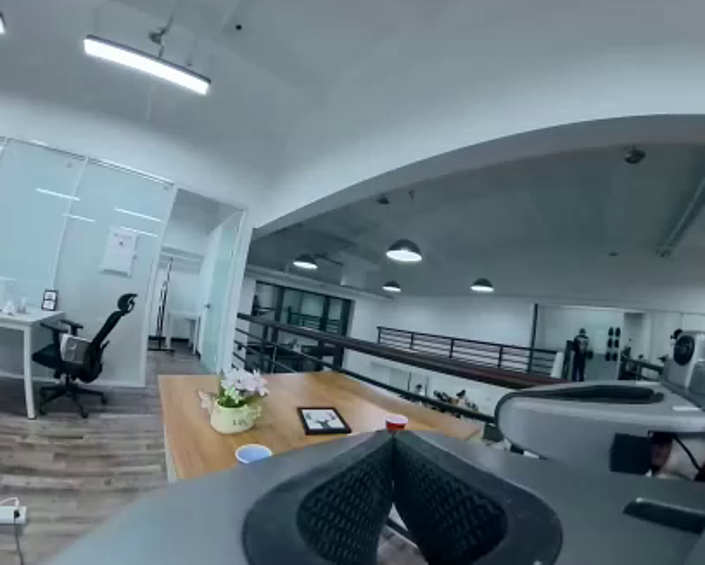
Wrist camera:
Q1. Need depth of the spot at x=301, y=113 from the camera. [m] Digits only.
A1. 3.13

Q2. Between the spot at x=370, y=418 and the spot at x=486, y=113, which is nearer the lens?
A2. spot at x=370, y=418

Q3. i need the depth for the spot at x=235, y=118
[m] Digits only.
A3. 3.22

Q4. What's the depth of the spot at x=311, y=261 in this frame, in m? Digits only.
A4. 5.87

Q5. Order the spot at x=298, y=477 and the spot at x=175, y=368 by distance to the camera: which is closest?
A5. spot at x=298, y=477

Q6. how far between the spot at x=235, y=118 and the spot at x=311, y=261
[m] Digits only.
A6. 3.27

